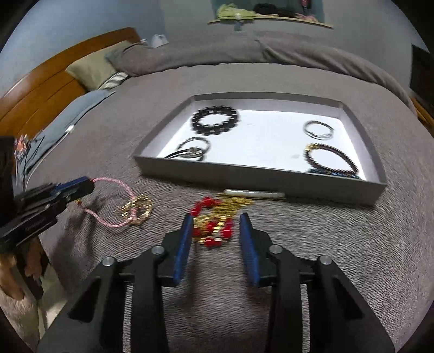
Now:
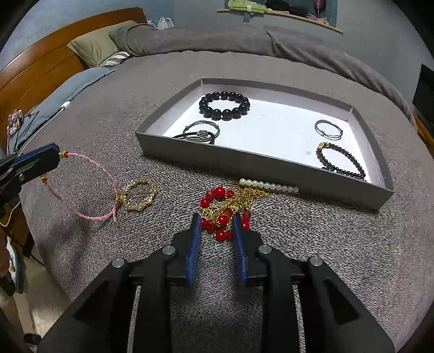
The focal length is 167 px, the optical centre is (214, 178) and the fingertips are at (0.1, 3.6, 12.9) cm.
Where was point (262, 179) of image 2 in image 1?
[248, 188]
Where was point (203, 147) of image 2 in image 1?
[193, 164]
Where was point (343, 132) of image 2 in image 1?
[334, 130]
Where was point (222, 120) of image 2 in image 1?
[212, 135]
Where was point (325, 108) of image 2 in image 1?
[315, 108]
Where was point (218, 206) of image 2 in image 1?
[207, 215]
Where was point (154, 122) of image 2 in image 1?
[149, 143]
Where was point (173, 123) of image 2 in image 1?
[167, 142]
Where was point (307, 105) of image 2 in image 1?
[296, 108]
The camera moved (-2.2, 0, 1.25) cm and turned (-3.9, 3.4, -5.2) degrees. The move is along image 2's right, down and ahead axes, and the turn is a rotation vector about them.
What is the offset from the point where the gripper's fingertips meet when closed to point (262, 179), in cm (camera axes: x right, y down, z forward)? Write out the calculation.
In image 1: (248, 188)
Lens distortion: small
Corrected for the turn = (248, 188) rotated by (3.9, -3.4, 5.2) degrees = (237, 179)
Parallax in x = 237 - 262 = -25 px
Pixels from centre = 237 - 214 = 23 px
Depth = (focal length * move right - pixels from centre * move ahead) / parallax = (167 * (-2.2) - 23 * 1.25) / (-25) = (-367.4 - 28.75) / (-25) = -396.15 / (-25) = 15.8 cm
Right of the camera ≈ 4.7 cm
Down from the camera ≈ 0.1 cm
From the fingertips = (right, down, depth) - fingertips = (4.7, 0.1, 15.8) - (0.1, 3.6, 12.9) = (4.6, -3.5, 2.9) cm
If I closed now, would that point be between the fingertips? no
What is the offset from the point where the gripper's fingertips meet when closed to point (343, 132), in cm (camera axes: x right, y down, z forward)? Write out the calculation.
In image 1: (334, 130)
Lens distortion: too large to triangulate
Depth ≈ 20.3 cm
Right of the camera ≈ 20.8 cm
Down from the camera ≈ -7.4 cm
From the fingertips = (right, down, depth) - fingertips = (20.8, -7.4, 20.3) - (0.1, 3.6, 12.9) = (20.7, -11.0, 7.4) cm
If I closed now, would that point be between the fingertips? no
